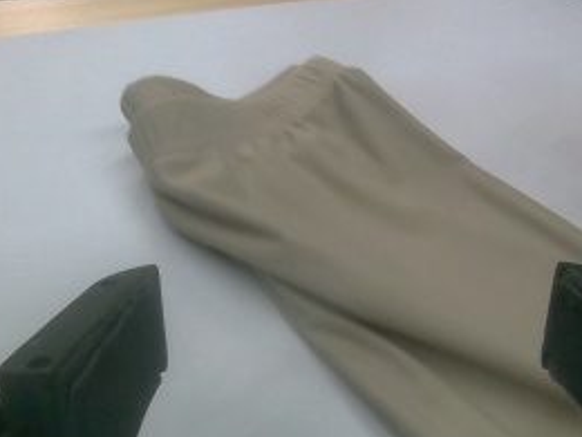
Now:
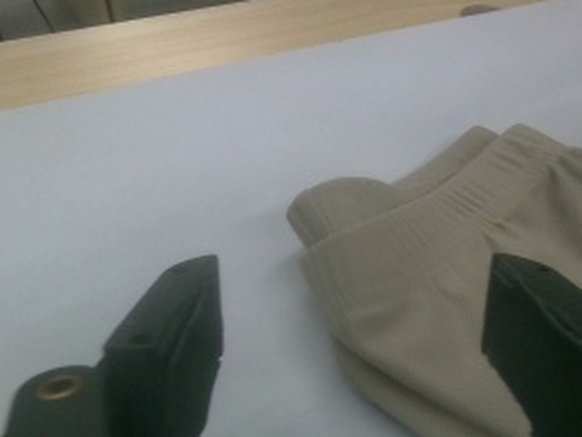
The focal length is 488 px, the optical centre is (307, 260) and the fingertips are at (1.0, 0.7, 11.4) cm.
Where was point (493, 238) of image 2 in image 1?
[291, 132]
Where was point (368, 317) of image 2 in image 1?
[171, 162]
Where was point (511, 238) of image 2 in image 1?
[306, 133]
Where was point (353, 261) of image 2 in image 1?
[160, 125]
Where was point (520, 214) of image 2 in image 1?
[313, 115]
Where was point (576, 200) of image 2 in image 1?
[354, 105]
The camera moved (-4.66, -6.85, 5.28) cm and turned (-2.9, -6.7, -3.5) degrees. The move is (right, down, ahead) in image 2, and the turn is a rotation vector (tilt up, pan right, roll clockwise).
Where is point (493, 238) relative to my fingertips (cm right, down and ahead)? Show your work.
Match in image 1: (291, 132)
Lens distortion: small
Without the rotation = (291, 132) rotated by (2.9, 6.7, 3.5) degrees = (357, 106)
Parallax in x = 357 - 493 = -136 px
Pixels from centre = 357 - 307 = 50 px
Depth = (focal length × move right - pixels from centre × move ahead) / parallax = (488 × (-4.66) - 50 × 5.28) / (-136) = (-2274.08 - 264) / (-136) = -2538.08 / (-136) = 18.7 cm
Right of the camera = (x - centre x) × depth / focal length = (493 - 307) × 18.7 / 488 = 7.1 cm
Down from the camera = (y - centre y) × depth / focal length = (238 - 260) × 18.7 / 488 = -0.8 cm
From the fingertips = (right, down, depth) - fingertips = (7.1, -0.8, 18.7) - (1.0, 0.7, 11.4) = (6.1, -1.5, 7.3) cm
Between the fingers? no
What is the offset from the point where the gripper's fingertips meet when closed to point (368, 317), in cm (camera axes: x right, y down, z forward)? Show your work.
Match in image 1: (171, 162)
Lens distortion: small
Without the rotation = (171, 162) rotated by (2.9, 6.7, 3.5) degrees = (236, 132)
Parallax in y = 132 - 317 = -185 px
Pixels from centre = 132 - 260 = -128 px
Depth = (focal length × move down - pixels from centre × move ahead) / parallax = (488 × (-6.85) - (-128) × 5.28) / (-185) = (-3342.8 - (-675.84)) / (-185) = -2666.96 / (-185) = 14.4 cm
Right of the camera = (x - centre x) × depth / focal length = (368 - 307) × 14.4 / 488 = 1.8 cm
Down from the camera = (y - centre y) × depth / focal length = (317 - 260) × 14.4 / 488 = 1.7 cm
From the fingertips = (right, down, depth) - fingertips = (1.8, 1.7, 14.4) - (1.0, 0.7, 11.4) = (0.8, 1.0, 3.0) cm
Between the fingers? no
